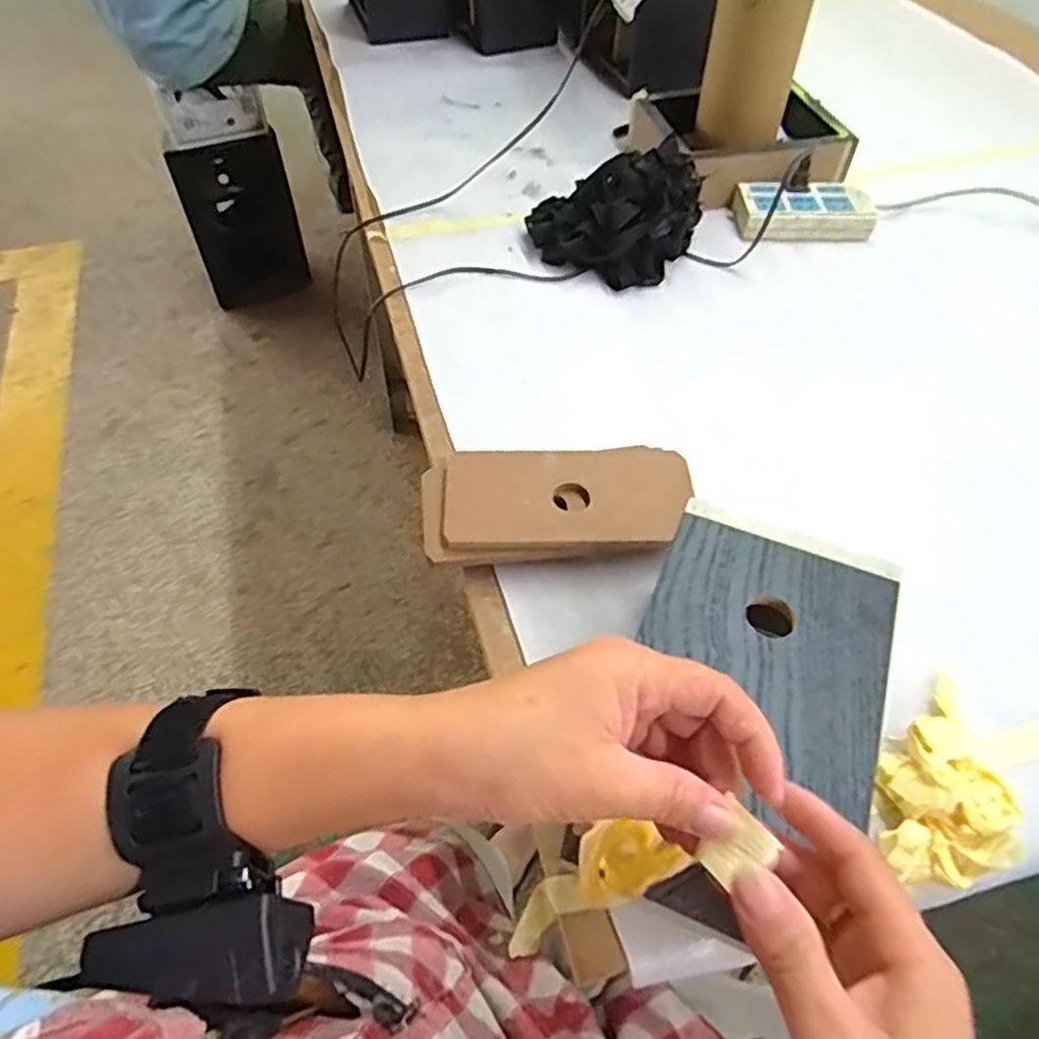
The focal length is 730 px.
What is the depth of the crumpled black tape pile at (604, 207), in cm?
80.8
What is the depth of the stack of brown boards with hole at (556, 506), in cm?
57.0
